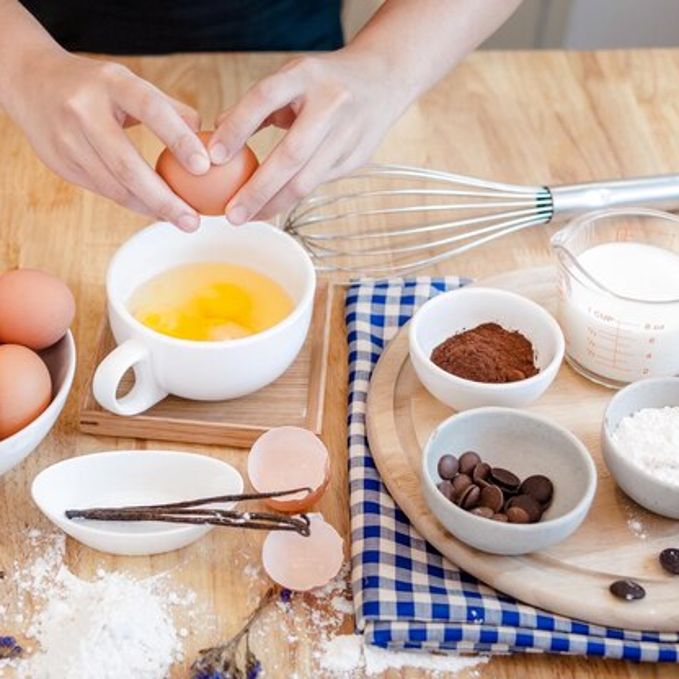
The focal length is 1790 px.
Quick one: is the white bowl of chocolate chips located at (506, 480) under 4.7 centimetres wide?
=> No
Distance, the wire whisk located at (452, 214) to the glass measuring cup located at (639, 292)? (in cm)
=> Somewhere around 19.3 centimetres.
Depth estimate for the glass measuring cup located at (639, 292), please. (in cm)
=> 105.7 centimetres, roughly.
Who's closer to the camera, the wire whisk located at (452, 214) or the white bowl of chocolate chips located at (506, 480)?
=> Going with the white bowl of chocolate chips.
